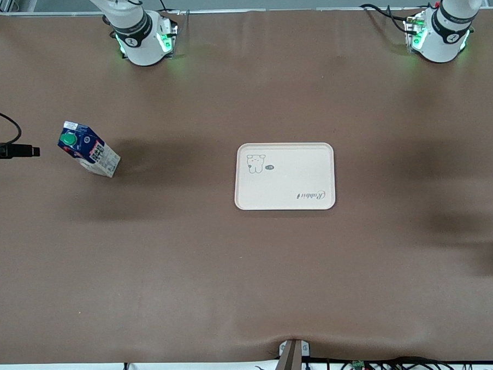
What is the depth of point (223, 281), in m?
1.022
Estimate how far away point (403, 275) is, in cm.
101.2
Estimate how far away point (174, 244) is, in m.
1.061
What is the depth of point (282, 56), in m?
1.275
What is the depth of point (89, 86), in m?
1.259
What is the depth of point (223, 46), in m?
1.310
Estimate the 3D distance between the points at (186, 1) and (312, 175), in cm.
188.0
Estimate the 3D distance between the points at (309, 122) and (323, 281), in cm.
50.7
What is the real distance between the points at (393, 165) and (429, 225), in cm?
21.2
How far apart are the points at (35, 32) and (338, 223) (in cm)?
131.5
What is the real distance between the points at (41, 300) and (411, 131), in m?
1.210
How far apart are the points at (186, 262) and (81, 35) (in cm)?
95.2
